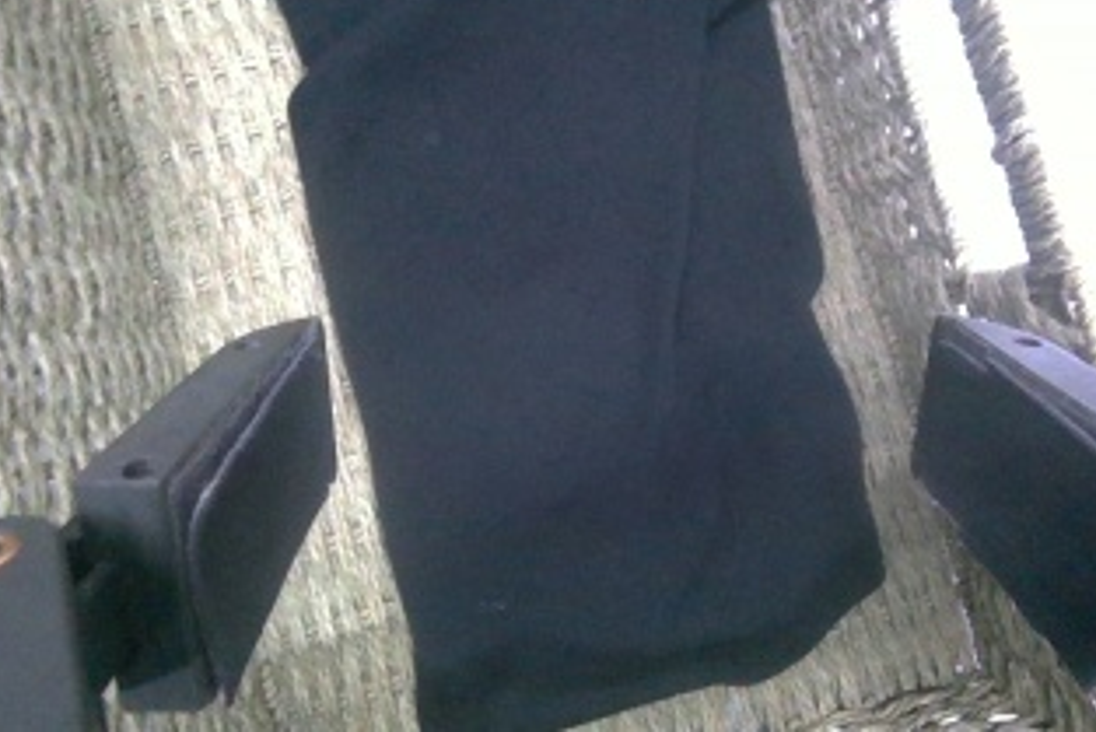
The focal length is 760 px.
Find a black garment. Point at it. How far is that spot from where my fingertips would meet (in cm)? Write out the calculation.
Where the fingertips would meet: pixel (615, 361), depth ≈ 11.4 cm
Black garment: pixel (558, 197), depth ≈ 26.4 cm
Ahead = object depth - fingertip depth = 26.4 - 11.4 = 15.0 cm
Right of the fingertips ≈ -0.7 cm
Down from the fingertips ≈ -4.7 cm
Total distance = √(ahead² + right² + down²) = √(15.0² + (-0.7)² + (-4.7)²) = 15.7 cm
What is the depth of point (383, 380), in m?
0.262
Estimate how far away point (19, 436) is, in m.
0.187
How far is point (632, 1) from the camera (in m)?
0.264
